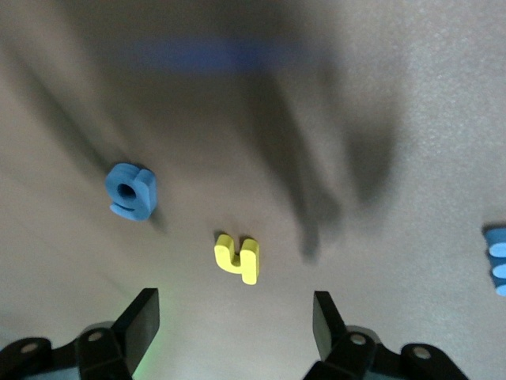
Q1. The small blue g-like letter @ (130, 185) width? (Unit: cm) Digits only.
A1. 2.4

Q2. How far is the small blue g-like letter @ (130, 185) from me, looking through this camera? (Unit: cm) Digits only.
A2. 14.4

